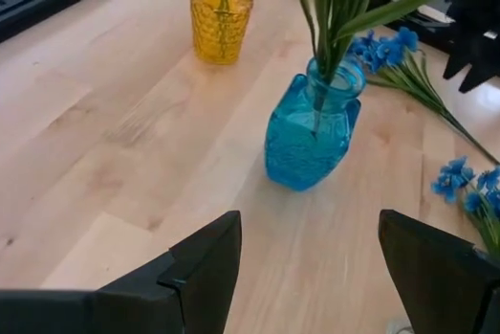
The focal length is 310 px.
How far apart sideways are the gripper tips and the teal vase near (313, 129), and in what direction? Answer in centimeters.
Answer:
1.6 centimeters to the right
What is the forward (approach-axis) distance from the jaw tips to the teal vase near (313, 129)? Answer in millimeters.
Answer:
approximately 154 millimeters
